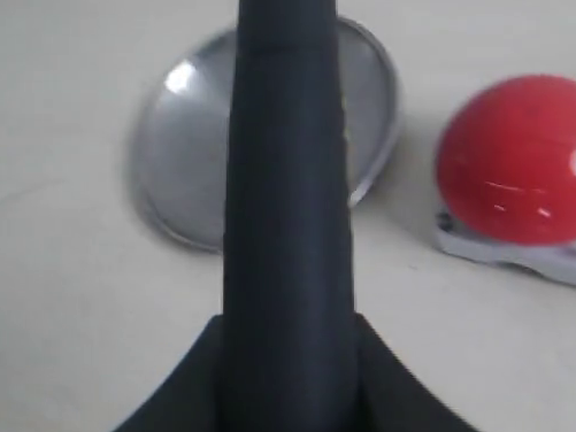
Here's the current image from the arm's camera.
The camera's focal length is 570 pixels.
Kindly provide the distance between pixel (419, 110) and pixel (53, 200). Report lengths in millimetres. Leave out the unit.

295

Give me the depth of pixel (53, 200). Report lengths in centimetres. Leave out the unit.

45.8

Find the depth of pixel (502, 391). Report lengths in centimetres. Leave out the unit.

27.3

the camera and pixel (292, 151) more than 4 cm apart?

Yes.

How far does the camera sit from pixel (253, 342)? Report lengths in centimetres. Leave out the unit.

8.2

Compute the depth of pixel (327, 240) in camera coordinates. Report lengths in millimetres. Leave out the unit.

86

